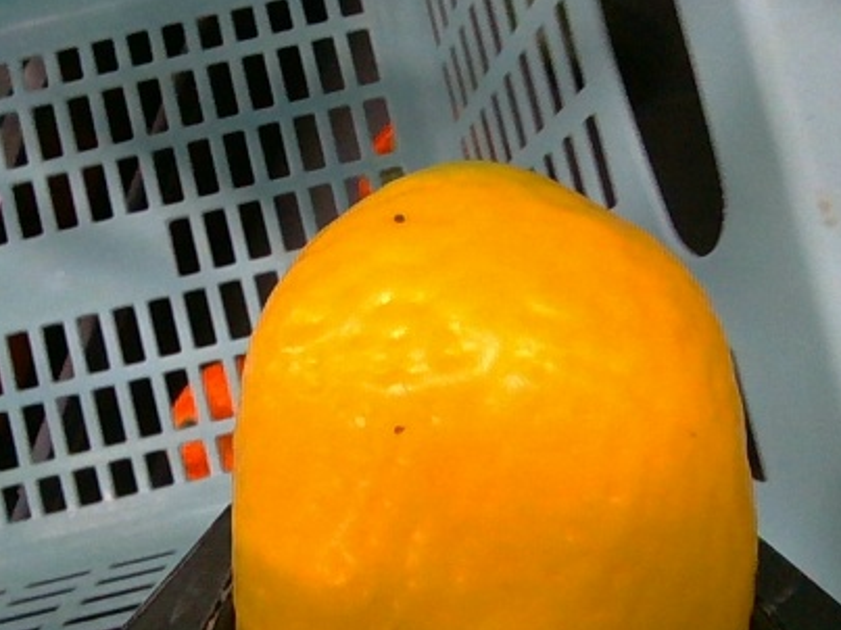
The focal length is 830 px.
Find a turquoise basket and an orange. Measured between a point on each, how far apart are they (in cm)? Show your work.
Turquoise basket: at (67, 69), depth ~ 33.3 cm
Orange: at (493, 514), depth ~ 6.3 cm
Difference in the image plane ~ 18.4 cm
Depth difference = 33.3 - 6.3 = 27.0 cm
Straight-line distance = sqrt(difference in the image plane**2 + depth difference**2) = sqrt(18.4**2 + 27.0**2) = 32.7 cm
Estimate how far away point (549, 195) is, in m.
0.075
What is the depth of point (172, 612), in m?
0.071
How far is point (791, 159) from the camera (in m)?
0.129
